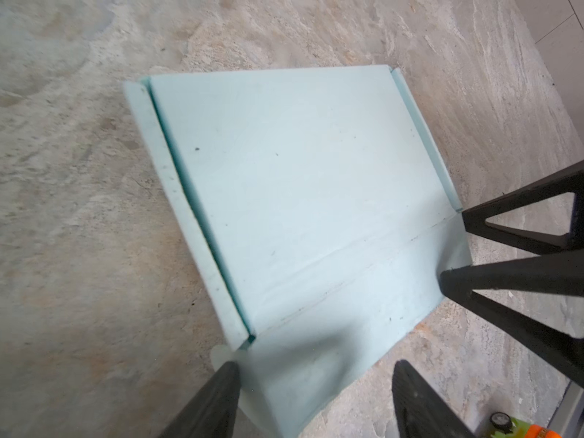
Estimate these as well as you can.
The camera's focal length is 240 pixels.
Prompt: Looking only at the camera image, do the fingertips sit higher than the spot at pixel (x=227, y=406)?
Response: yes

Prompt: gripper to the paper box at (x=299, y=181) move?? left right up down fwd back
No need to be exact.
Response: left by 0.01 metres, up by 0.06 metres and forward by 0.05 metres

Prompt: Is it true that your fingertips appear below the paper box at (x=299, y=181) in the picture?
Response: yes

